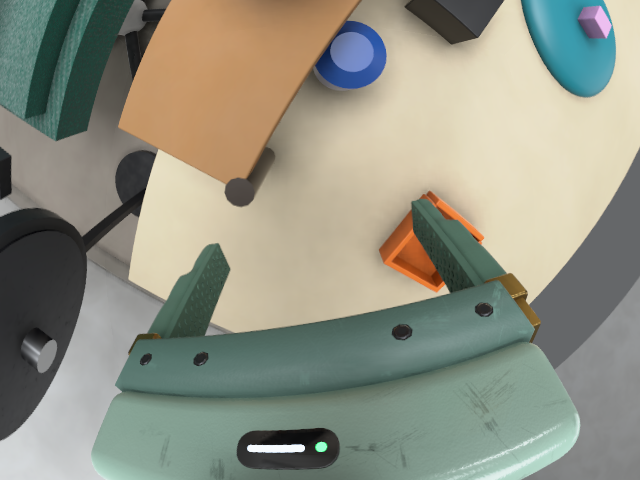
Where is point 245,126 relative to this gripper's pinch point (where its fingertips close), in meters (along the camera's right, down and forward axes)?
(-0.048, -0.076, 0.020)

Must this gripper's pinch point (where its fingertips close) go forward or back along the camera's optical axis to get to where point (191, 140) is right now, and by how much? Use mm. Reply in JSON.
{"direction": "forward", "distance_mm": 22}

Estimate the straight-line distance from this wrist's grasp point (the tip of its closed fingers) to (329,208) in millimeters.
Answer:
187

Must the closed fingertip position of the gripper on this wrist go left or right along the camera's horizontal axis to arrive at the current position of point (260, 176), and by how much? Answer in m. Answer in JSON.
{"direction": "left", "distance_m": 0.047}

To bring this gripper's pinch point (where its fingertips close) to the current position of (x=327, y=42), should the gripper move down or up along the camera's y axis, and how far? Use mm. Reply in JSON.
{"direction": "up", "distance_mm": 127}

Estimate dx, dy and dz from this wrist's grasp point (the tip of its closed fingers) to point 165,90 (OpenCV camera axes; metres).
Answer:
(-0.108, -0.106, 0.002)

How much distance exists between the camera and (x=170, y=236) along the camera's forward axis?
0.35m

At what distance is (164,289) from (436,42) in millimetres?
520

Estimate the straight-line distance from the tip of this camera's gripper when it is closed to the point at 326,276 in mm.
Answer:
241

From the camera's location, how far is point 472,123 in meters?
0.28

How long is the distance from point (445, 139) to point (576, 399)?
13.158 ft

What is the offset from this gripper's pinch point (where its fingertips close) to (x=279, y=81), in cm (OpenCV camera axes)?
(-2.4, -10.3, 0.6)

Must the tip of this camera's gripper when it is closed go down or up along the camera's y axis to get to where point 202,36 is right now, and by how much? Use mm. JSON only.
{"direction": "up", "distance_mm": 136}

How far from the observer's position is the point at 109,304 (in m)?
1.15

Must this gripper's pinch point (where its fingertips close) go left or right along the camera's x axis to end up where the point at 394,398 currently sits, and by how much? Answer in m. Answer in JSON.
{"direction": "right", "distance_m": 0.016}

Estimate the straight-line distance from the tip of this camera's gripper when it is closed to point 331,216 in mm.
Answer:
191

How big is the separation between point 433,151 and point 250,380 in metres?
0.32

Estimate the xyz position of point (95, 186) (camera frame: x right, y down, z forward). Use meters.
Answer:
(-1.241, -0.296, 1.139)

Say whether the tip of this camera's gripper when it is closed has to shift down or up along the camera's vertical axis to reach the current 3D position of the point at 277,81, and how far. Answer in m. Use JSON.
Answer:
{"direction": "up", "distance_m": 0.103}

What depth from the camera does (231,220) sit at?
340 mm
